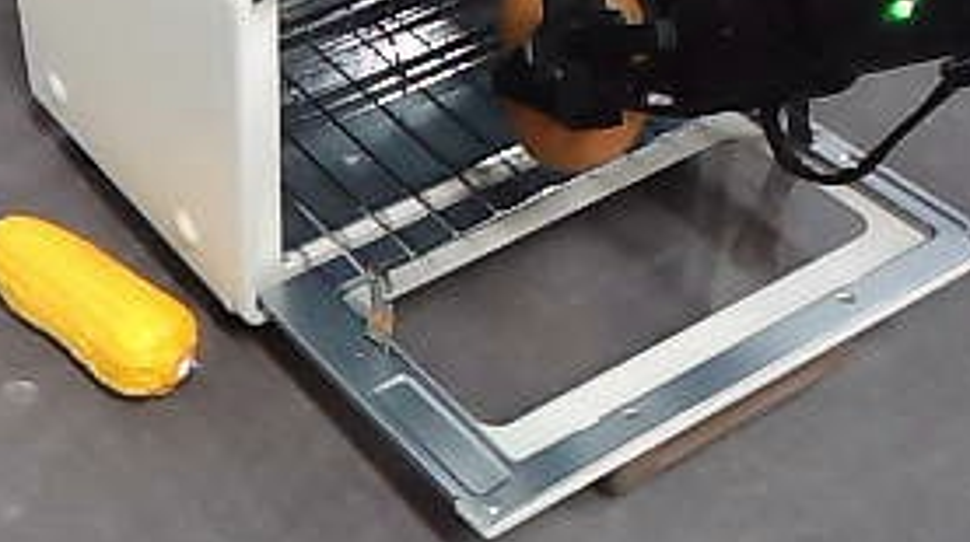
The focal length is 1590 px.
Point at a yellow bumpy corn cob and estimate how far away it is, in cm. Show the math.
Position in the image: (117, 323)
Edge pixels: (59, 342), (113, 260)
Size in the image = √((113 − 59)² + (342 − 260)²) = 98 px
True size ≈ 4.3 cm
Depth = focal length × true size / size in the image = 1590 × 4.3 / 98 = 69.8 cm
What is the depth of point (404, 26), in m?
0.818
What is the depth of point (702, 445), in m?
0.672
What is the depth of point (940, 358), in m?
0.708
